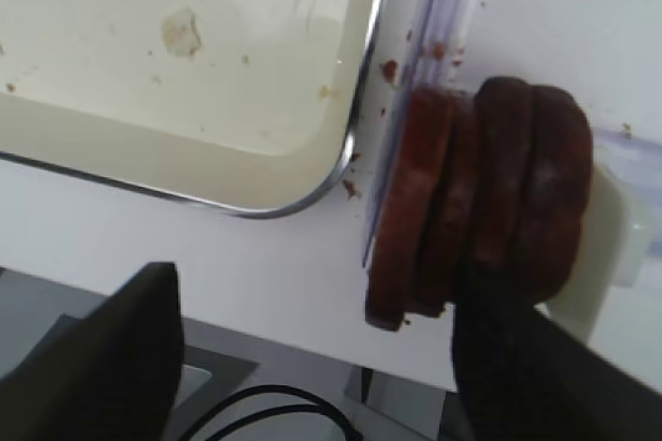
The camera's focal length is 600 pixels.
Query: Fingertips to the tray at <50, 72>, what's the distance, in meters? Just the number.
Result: 0.13
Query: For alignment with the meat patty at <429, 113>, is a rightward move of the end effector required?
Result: yes
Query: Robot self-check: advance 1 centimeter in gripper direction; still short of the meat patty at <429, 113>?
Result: yes
